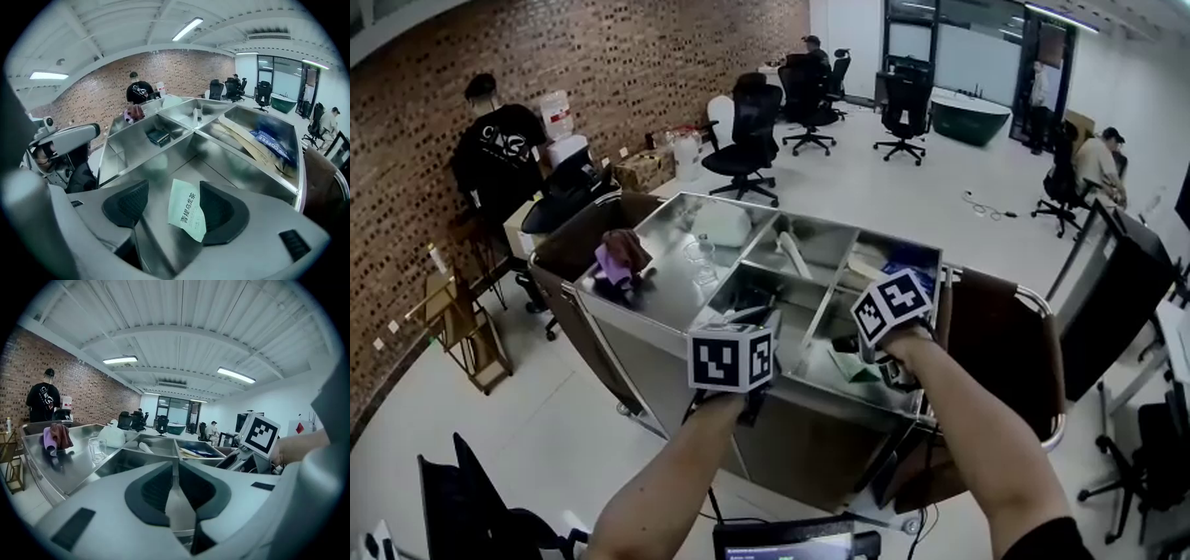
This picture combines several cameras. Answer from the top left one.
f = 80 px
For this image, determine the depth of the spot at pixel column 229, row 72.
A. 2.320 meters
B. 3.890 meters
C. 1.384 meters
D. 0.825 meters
B
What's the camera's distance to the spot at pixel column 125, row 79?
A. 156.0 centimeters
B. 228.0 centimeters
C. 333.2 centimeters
B
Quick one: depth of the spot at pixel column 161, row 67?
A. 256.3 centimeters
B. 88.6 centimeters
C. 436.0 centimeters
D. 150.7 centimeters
A
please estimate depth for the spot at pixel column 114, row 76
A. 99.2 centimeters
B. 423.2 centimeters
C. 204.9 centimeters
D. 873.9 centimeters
C
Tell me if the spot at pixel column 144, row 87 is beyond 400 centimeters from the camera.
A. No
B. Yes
A
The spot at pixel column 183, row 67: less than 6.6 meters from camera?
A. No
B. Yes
B
